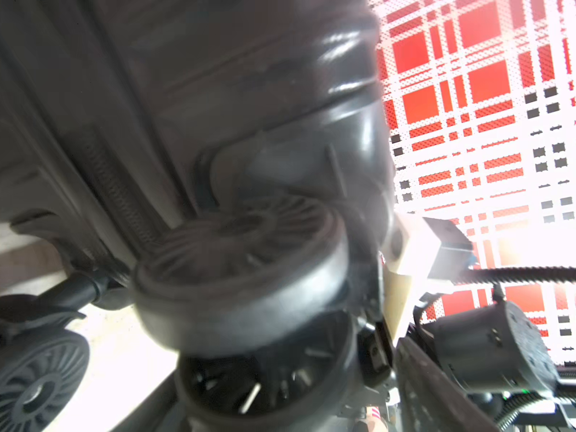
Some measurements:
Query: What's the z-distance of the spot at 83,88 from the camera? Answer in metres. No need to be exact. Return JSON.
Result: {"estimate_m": 0.09}
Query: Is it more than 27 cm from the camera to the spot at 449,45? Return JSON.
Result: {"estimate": true}
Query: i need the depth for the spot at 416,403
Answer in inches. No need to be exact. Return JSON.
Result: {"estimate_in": 3}
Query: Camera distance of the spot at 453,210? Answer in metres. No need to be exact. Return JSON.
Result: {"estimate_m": 0.55}
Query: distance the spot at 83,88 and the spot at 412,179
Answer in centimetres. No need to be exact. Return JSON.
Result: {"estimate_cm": 61}
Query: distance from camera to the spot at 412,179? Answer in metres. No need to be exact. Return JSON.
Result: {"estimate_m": 0.57}
